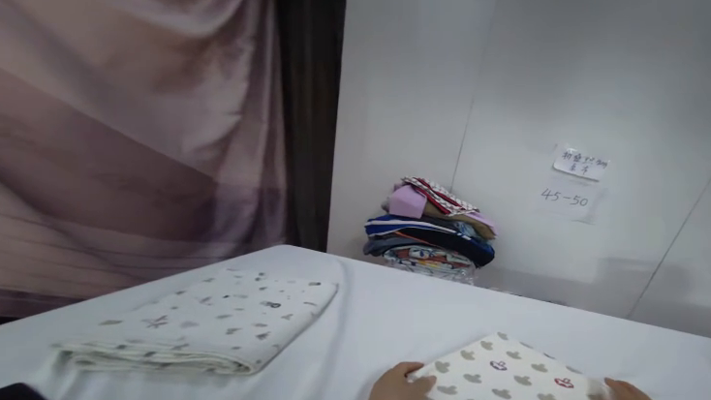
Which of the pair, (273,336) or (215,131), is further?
(215,131)

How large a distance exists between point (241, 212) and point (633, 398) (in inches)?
61.83

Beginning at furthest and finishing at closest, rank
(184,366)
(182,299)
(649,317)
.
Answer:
(649,317), (182,299), (184,366)

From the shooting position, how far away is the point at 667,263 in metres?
0.916

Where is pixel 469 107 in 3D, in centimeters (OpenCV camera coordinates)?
(42.0, -46.5, 119.7)

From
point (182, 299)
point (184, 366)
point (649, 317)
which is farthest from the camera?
point (649, 317)

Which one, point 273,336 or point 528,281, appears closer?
point 273,336

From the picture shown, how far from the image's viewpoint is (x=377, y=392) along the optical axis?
0.349 meters

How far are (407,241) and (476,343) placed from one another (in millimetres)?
609

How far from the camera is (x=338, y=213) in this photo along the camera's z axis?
149.0 centimetres

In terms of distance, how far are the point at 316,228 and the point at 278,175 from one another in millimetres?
376

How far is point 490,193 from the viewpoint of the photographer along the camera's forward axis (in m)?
1.210

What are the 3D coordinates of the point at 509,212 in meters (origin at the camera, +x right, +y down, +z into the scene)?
(0.619, 0.039, 1.185)

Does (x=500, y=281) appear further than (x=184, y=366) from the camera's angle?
Yes

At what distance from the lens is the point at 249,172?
1.597m

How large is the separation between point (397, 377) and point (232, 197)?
1.320m

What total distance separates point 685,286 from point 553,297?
643 millimetres

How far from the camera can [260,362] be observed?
0.475m

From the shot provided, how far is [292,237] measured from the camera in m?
1.926

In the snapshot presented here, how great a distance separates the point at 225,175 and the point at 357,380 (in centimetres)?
129.7

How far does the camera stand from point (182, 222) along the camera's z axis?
126.6 cm

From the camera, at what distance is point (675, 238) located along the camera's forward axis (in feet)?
2.952

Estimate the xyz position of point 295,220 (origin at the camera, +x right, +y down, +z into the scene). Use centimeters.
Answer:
(-30.7, 16.6, 194.1)
